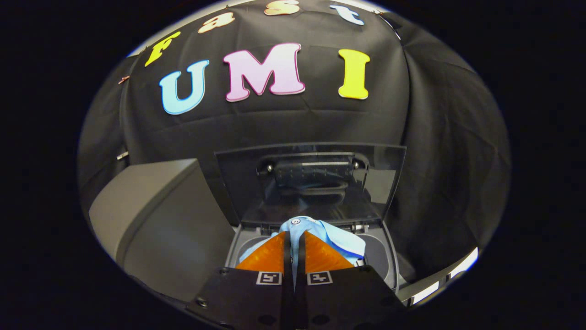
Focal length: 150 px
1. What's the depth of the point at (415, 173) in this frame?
Close to 604 millimetres.
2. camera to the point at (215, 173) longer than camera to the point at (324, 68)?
Yep
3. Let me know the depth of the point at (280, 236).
Estimated at 127 millimetres.
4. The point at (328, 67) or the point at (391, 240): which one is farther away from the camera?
The point at (328, 67) sits farther back.
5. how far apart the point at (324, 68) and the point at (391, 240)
approx 746 millimetres
